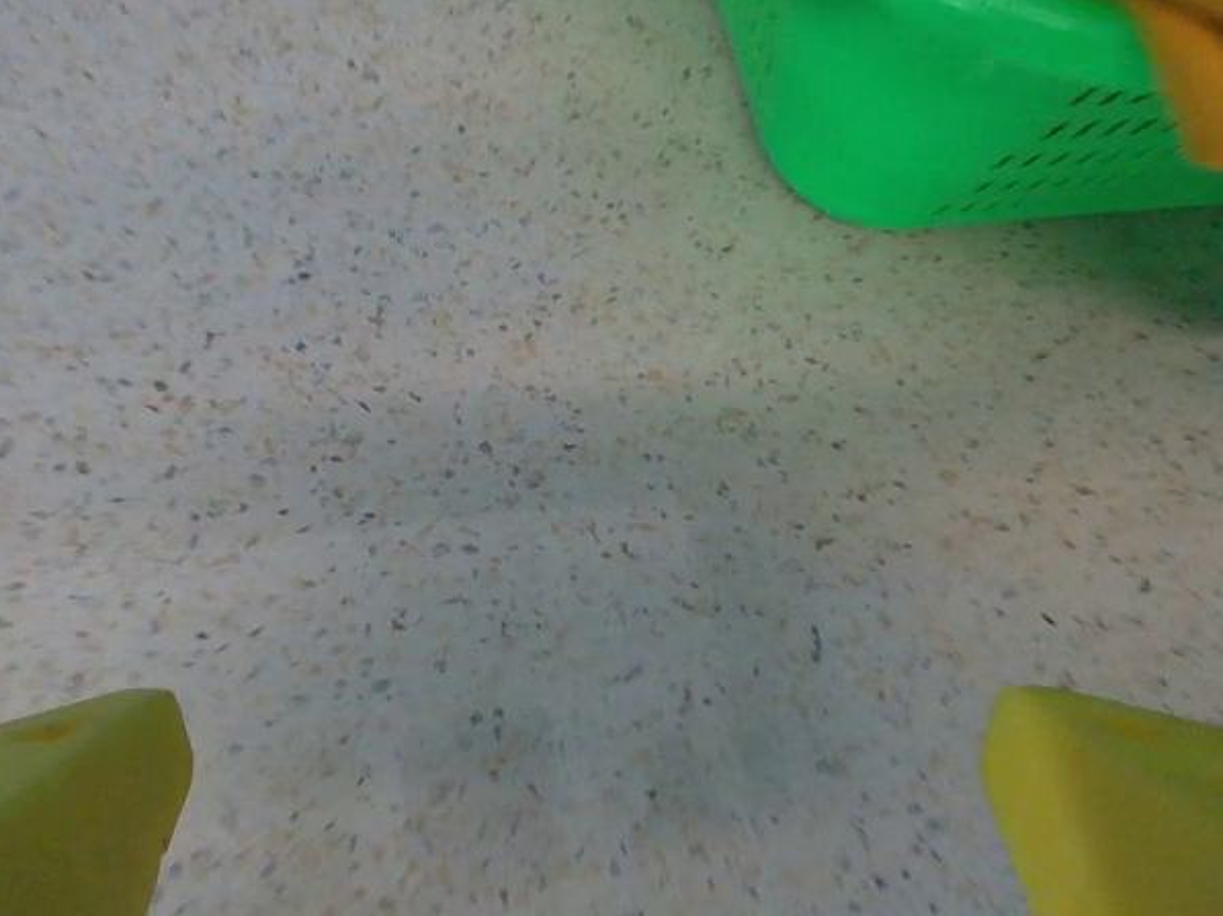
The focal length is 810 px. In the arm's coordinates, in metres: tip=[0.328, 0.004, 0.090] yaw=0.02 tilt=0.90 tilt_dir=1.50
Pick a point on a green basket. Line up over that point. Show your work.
Green basket: at (896, 97)
Going straight down, the gripper lands at: (538, 763)
Gap right in the picture: about 0.072 m
Gap up in the picture: about 0.130 m
Picture right, in the arm's axes = (cos(yaw), sin(yaw)) = (cos(0.02), sin(0.02)) = (1.000, 0.020)
Picture up, in the arm's axes = (-sin(yaw), cos(yaw)) = (-0.020, 1.000)
Move = gap right * picture right + gap up * picture up = 0.072 * (1.000, 0.020) + 0.130 * (-0.020, 1.000) = (0.069, 0.131) m
Target = tip + move = (0.328, 0.004) + (0.069, 0.131) = (0.397, 0.135) m
Length of the move = sqrt(0.069^2 + 0.131^2) = 0.148 m
Lined up before moving (within 0.02 m)? 0.148 >= 0.02, so no
